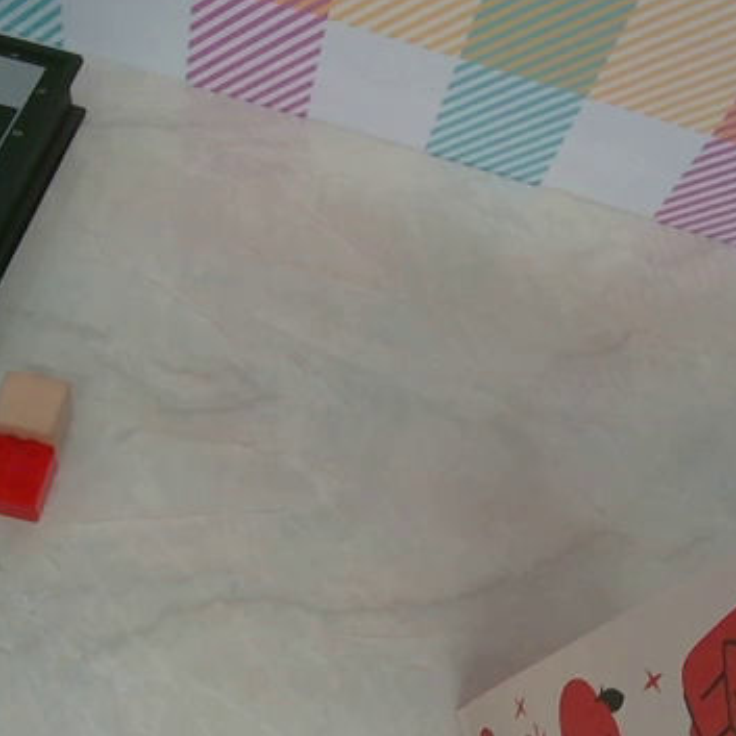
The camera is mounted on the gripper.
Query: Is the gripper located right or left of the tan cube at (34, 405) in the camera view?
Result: right
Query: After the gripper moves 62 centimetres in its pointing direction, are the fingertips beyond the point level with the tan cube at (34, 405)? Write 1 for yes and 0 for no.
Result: 1
